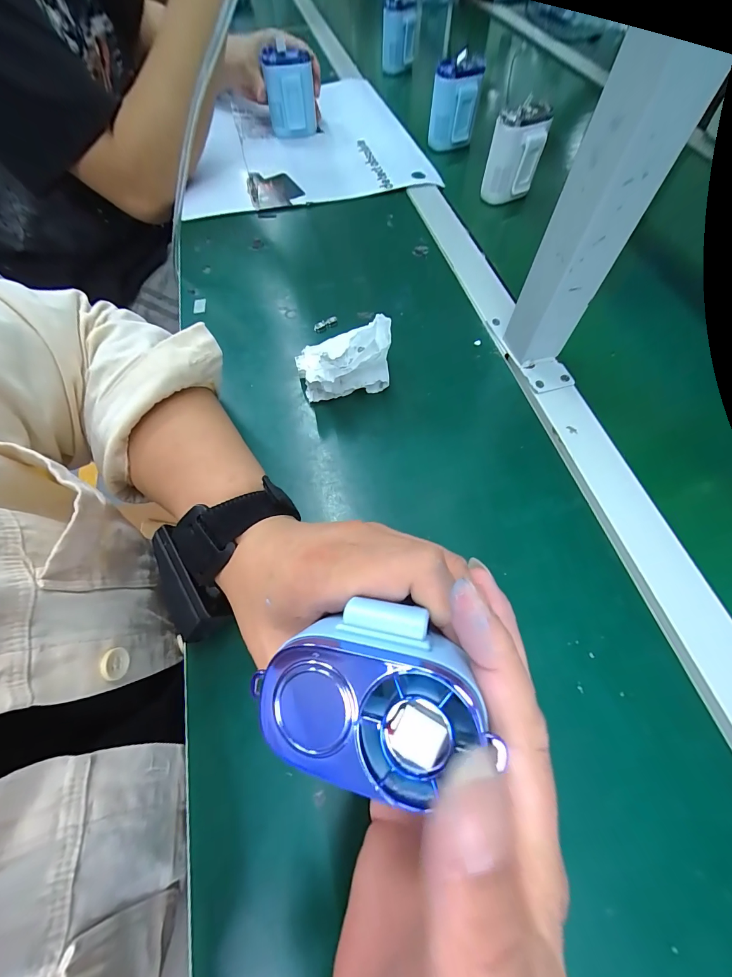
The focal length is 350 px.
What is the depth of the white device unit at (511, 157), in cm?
42.2
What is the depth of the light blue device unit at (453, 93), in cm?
47.9
